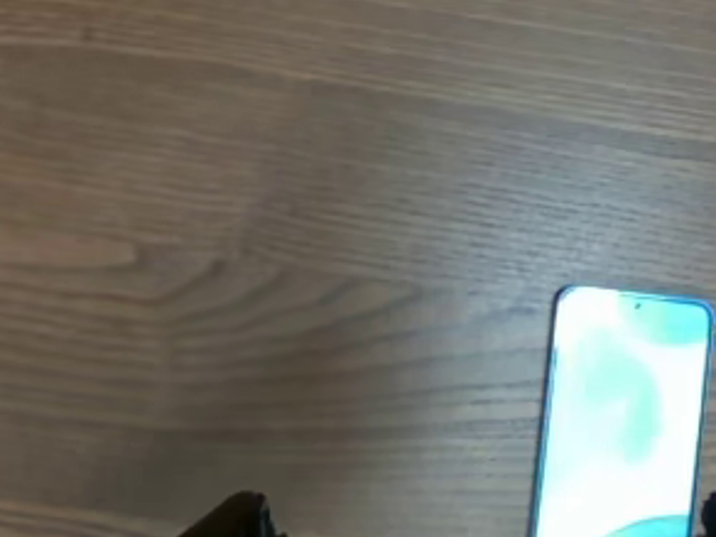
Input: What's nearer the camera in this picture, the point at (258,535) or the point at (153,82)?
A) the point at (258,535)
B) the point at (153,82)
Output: A) the point at (258,535)
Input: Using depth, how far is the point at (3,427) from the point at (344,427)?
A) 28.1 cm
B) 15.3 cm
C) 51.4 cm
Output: B) 15.3 cm
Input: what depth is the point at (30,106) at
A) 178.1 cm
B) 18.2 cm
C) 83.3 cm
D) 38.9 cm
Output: D) 38.9 cm
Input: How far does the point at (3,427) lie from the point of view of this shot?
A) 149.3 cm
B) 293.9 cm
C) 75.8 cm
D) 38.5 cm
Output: D) 38.5 cm
